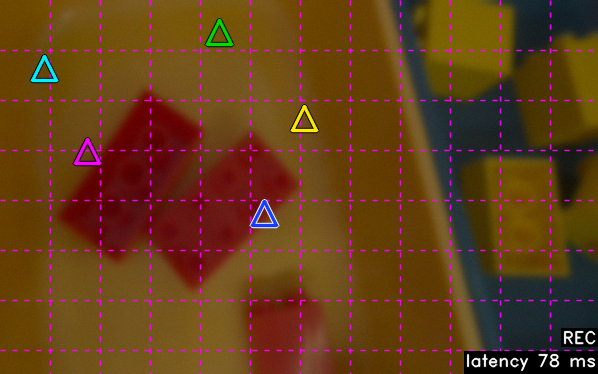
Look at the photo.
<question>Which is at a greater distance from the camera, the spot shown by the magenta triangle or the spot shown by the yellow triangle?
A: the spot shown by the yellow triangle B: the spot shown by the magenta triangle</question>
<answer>A</answer>
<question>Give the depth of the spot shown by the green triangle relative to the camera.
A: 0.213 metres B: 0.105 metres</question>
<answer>A</answer>
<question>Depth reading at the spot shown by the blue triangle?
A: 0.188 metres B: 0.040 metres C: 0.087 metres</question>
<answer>A</answer>
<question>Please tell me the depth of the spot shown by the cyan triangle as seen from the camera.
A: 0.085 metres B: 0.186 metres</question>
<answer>B</answer>
